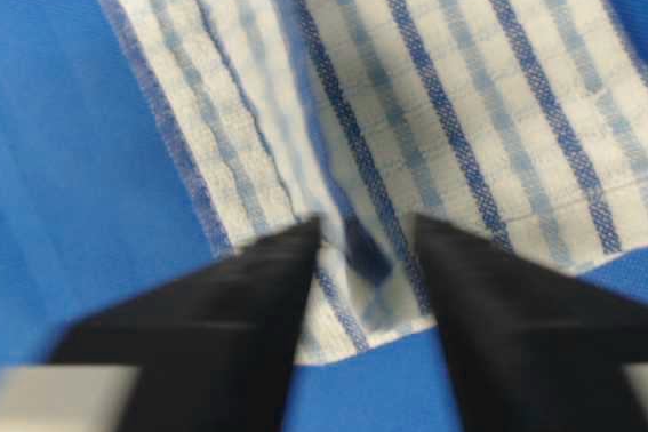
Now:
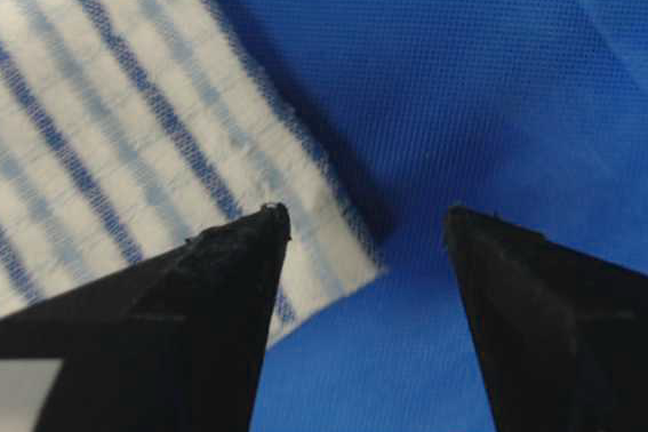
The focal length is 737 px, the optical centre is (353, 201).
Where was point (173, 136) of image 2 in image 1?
[534, 72]
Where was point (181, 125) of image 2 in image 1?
[543, 63]
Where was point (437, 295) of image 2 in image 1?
out of view
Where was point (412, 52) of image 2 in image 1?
out of view
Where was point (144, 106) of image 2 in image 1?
[513, 42]
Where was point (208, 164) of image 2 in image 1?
[562, 101]
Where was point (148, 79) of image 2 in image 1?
[520, 19]
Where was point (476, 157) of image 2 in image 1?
out of view
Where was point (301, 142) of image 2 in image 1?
out of view
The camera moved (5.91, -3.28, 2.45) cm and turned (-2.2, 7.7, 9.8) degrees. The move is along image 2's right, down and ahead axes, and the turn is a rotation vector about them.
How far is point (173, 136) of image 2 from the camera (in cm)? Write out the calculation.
In image 1: (534, 72)
Lens distortion: small
Corrected for the turn = (534, 72) rotated by (2.2, -7.7, -9.8) degrees = (407, 26)
Shift in x = 407 - 173 = 234 px
Pixels from centre = 407 - 353 = 54 px
Depth = (focal length × move right - pixels from centre × move ahead) / shift = (737 × 5.91 - 54 × 2.45) / 234 = (4355.67 - 132.3) / 234 = 4223.37 / 234 = 18.0 cm
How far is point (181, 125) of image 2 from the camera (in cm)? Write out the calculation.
In image 1: (543, 63)
Lens distortion: small
Corrected for the turn = (543, 63) rotated by (2.2, -7.7, -9.8) degrees = (414, 15)
Shift in x = 414 - 181 = 233 px
Pixels from centre = 414 - 353 = 61 px
Depth = (focal length × move right - pixels from centre × move ahead) / shift = (737 × 5.91 - 61 × 2.45) / 233 = (4355.67 - 149.45) / 233 = 4206.22 / 233 = 18.1 cm
